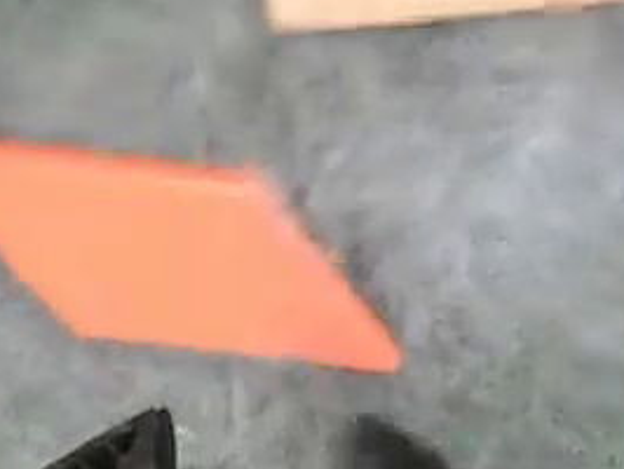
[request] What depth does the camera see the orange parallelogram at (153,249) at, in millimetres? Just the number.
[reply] 151
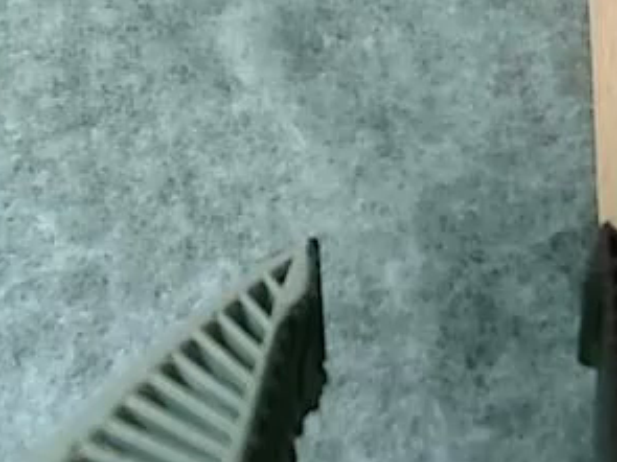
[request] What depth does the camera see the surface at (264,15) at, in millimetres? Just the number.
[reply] 160
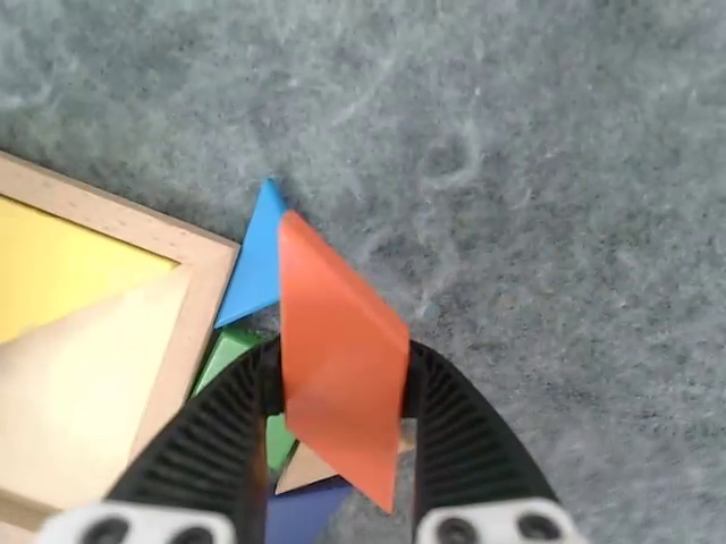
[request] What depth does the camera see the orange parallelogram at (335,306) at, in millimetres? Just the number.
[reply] 106
